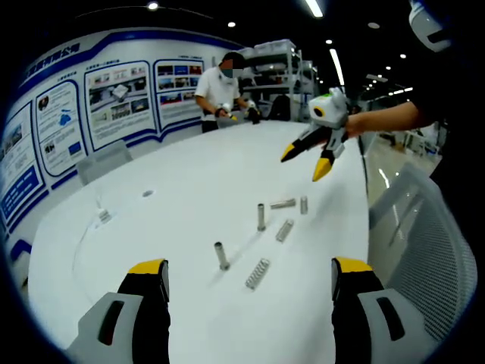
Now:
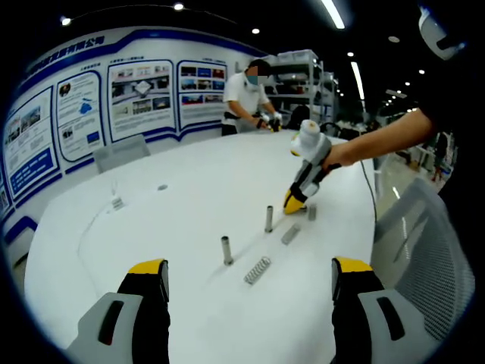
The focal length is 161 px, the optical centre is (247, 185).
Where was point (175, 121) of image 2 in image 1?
[155, 122]
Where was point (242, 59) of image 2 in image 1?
[219, 53]
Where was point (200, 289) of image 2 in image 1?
[200, 299]
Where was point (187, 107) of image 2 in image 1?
[166, 106]
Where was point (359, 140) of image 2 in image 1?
moved
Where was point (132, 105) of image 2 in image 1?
[110, 110]
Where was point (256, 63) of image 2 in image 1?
[230, 56]
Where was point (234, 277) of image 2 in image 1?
[233, 282]
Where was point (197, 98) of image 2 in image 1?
[175, 96]
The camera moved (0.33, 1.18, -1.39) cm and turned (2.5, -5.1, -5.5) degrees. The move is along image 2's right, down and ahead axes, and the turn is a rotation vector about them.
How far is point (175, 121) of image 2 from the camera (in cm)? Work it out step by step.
Same point in image 1: (155, 122)
Lens distortion: too large to triangulate
Depth by eye ≈ 202.8 cm
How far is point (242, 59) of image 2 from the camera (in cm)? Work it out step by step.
Same point in image 1: (219, 53)
Lens distortion: too large to triangulate
Depth by eye ≈ 243.5 cm
